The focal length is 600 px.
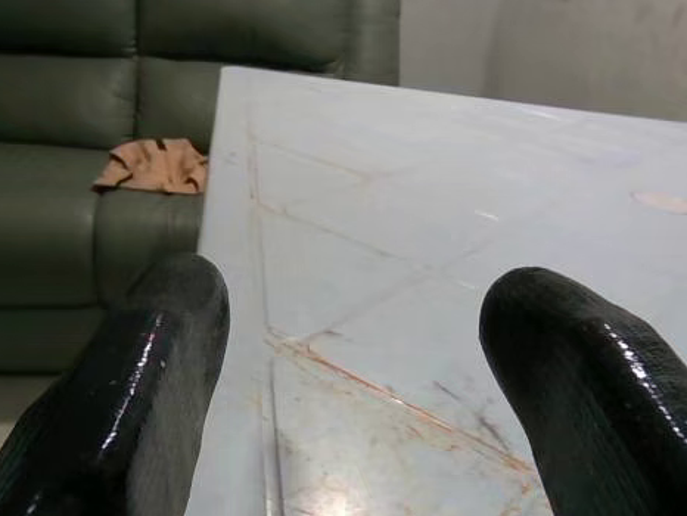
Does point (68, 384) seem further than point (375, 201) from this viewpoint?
No

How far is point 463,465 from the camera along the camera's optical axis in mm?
229

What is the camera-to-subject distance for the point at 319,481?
0.210 metres

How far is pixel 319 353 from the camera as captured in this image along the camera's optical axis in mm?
273

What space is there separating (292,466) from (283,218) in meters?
0.210

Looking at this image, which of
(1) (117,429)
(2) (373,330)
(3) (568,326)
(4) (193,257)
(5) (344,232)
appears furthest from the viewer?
(5) (344,232)

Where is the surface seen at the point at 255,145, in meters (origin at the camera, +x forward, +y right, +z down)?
(0.528, -0.078, -0.100)

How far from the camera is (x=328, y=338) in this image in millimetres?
285

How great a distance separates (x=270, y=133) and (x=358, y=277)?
269 millimetres

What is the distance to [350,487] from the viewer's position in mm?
211

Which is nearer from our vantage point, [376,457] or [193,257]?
[193,257]

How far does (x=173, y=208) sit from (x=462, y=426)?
879 millimetres

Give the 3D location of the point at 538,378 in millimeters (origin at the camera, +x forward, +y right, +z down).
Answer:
(88, 28, 17)

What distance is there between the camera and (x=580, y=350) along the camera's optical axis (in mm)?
77

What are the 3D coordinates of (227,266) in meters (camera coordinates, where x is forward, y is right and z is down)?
(0.329, -0.064, 0.004)

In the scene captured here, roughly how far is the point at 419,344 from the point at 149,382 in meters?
0.237

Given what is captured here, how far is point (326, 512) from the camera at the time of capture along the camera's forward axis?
0.656 ft

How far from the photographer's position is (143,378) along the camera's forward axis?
66mm

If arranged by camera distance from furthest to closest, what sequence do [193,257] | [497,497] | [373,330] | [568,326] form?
[373,330] → [497,497] → [193,257] → [568,326]

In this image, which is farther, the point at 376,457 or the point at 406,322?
the point at 406,322

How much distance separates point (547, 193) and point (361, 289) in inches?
10.41

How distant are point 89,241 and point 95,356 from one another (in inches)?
39.10

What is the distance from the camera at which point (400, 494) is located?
211mm
